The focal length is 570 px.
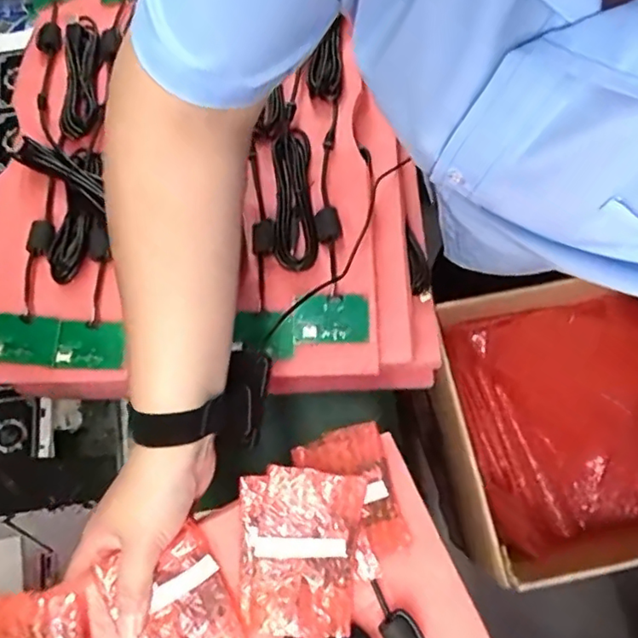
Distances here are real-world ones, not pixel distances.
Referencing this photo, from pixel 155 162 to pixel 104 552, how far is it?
10.04 inches

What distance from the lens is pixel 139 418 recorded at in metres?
0.374

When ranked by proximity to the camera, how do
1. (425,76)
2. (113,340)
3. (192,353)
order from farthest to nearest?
(113,340) > (192,353) > (425,76)

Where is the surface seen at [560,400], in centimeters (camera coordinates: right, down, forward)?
(31.7, 10.7, 75.0)

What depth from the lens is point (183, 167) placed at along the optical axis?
0.330m

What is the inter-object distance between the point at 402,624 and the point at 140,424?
0.226 metres

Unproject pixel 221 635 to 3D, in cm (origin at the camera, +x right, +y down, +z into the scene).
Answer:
(-6.4, 20.9, 38.4)

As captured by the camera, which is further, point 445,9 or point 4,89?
point 4,89

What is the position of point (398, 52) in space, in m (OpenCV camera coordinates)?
(0.036, -0.121, 0.251)

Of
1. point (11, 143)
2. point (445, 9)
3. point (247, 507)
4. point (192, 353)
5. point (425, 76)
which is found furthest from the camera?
point (11, 143)

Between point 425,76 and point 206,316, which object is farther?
point 206,316

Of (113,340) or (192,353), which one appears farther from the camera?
(113,340)

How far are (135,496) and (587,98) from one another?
344mm

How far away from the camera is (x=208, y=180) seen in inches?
13.43

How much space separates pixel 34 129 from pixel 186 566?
0.516 meters

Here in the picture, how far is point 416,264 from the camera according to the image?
0.586 m

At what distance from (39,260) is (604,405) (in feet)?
2.222

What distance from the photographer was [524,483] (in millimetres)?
702

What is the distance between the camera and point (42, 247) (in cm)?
53.7

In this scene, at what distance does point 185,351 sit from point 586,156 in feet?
0.811

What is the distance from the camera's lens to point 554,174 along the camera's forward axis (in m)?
0.251

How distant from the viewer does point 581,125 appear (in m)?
0.230

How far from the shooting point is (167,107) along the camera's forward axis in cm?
32.2
